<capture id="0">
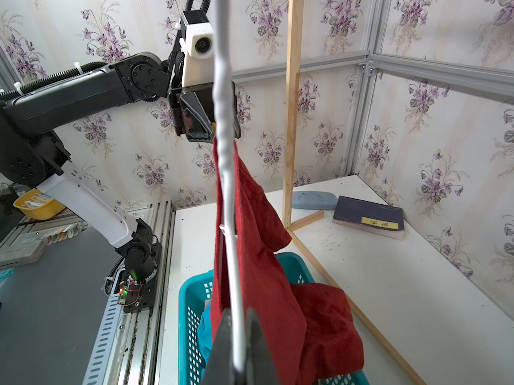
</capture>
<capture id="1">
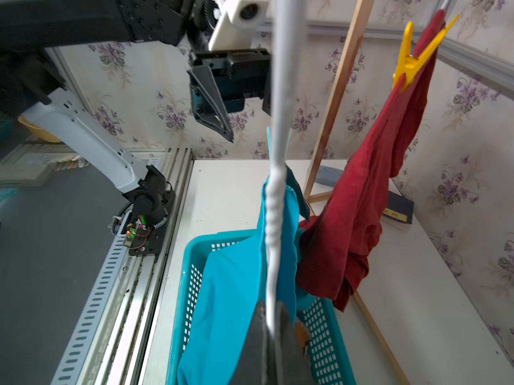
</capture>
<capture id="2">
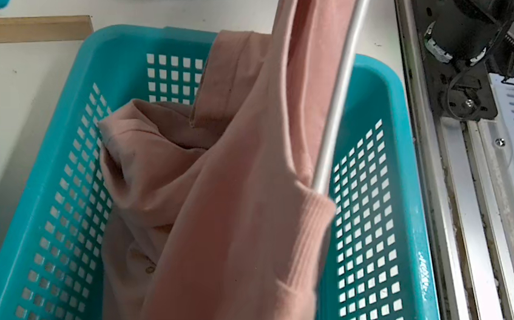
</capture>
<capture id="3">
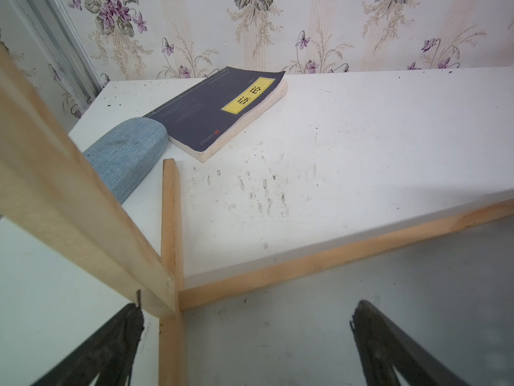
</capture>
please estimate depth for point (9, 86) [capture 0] The depth is 55.4 centimetres.
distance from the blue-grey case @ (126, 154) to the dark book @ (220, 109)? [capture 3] It comes to 13.5 centimetres.
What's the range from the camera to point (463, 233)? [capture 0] Point (463, 233) sits about 60.3 centimetres away.
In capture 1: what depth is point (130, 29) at About 28.5 centimetres from the camera.
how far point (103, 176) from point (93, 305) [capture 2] approx 10.0 centimetres
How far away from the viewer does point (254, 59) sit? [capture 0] About 69.5 centimetres.
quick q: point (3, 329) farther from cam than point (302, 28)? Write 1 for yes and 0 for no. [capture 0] 1
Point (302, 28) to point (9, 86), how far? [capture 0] Around 74.9 centimetres, point to point.
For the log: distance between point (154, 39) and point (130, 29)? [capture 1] I get 2.9 centimetres.
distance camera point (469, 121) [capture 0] Maybe 55.4 centimetres.
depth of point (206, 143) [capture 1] Around 82.2 centimetres.
